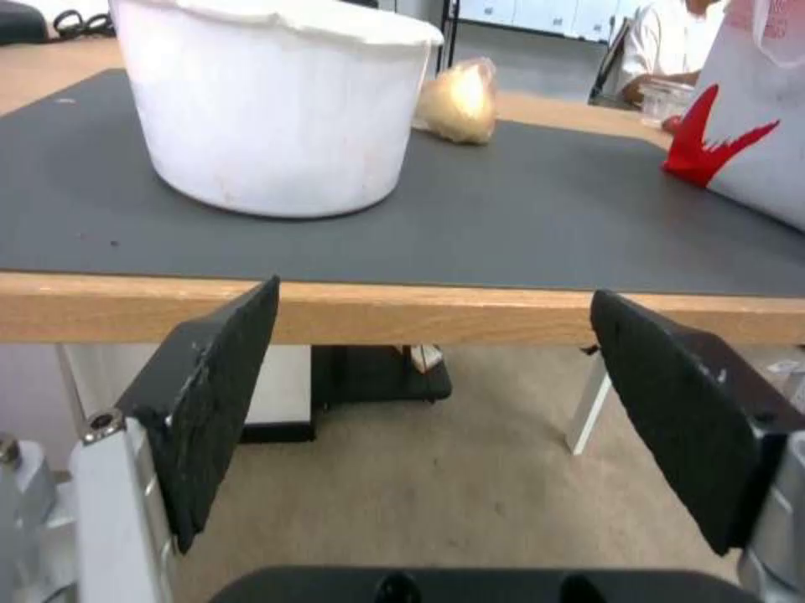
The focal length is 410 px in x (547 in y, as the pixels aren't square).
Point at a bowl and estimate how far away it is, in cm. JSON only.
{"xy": [268, 109], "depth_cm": 23.5}
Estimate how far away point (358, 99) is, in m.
0.251
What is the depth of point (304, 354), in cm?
106.5
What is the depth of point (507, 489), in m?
1.131
